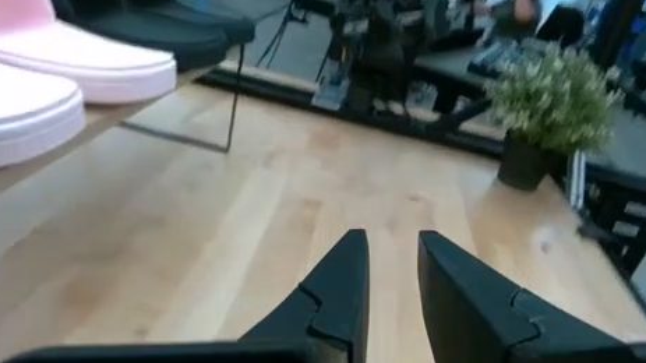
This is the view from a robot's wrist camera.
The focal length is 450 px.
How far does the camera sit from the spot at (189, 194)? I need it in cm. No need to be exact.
51 cm
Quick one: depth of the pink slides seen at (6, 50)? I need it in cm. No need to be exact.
29 cm
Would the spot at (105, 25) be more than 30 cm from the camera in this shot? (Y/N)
Y
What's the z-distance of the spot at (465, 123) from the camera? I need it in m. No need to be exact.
0.84 m
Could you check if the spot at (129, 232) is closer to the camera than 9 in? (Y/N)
N
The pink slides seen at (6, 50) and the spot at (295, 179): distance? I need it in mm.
345 mm
